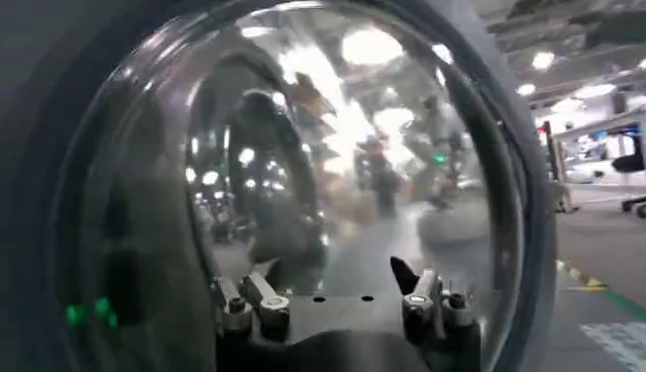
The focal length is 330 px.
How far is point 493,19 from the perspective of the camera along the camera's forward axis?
592.0 centimetres
